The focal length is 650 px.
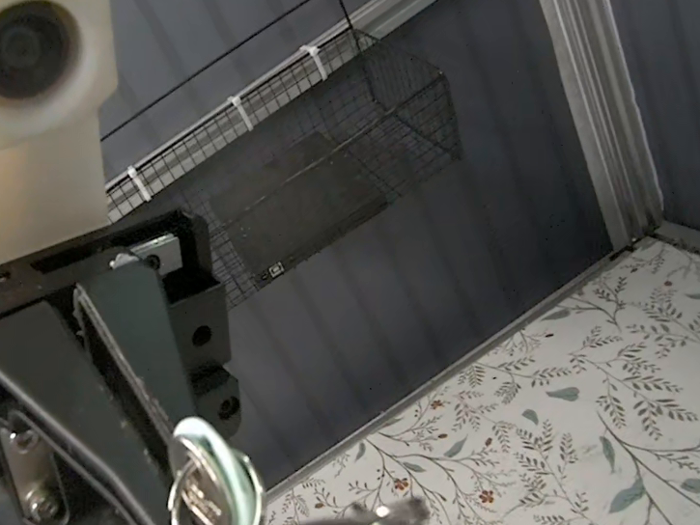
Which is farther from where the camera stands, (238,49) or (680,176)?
(680,176)

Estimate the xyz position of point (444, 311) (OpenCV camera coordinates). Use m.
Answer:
(0.106, 0.058, 0.847)

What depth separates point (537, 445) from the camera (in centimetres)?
67.6

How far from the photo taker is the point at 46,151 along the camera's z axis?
0.143 meters

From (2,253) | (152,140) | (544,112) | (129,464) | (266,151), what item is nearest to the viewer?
(129,464)

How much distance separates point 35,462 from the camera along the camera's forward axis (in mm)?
141

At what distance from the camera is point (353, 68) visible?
0.696m

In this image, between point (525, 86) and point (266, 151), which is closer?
point (266, 151)

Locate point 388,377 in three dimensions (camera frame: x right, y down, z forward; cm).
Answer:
(3.9, 13.8, 84.5)

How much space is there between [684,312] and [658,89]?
0.732 feet

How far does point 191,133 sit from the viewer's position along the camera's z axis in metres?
0.643

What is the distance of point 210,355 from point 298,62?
1.709 feet

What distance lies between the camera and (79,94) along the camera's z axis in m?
0.125

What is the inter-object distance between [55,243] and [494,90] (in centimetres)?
68.4

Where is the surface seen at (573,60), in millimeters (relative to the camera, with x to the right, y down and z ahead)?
(232, -207, 797)

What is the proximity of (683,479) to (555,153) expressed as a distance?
380 millimetres

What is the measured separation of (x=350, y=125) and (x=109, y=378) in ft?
1.950

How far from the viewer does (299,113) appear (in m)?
0.686

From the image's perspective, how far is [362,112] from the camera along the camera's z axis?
71.4 centimetres

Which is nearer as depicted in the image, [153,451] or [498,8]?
[153,451]

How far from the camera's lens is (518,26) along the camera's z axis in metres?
0.773

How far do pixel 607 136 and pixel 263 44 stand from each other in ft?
1.386

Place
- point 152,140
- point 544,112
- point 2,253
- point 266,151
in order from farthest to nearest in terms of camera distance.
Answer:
point 544,112 → point 266,151 → point 152,140 → point 2,253
